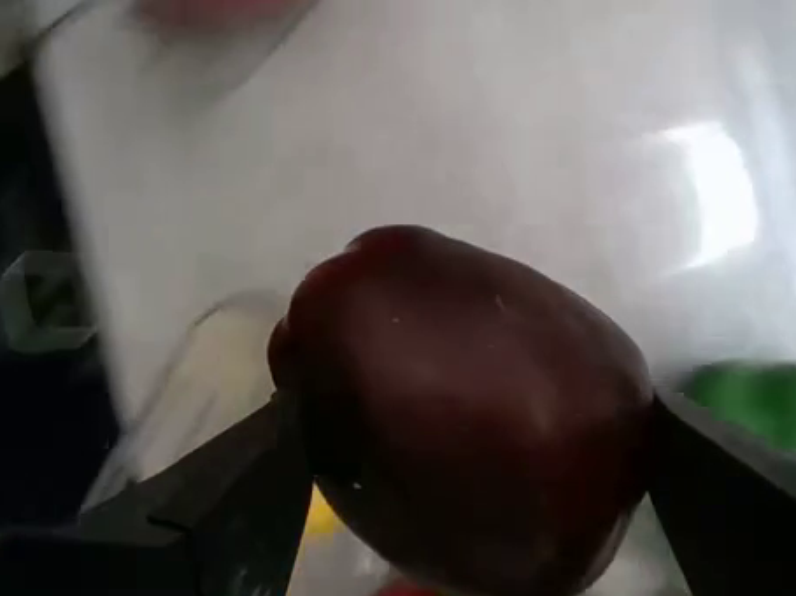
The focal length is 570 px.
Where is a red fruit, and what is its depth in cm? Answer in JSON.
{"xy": [465, 383], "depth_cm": 8.9}
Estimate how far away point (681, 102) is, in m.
0.235
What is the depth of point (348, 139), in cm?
27.3
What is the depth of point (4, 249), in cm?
33.3
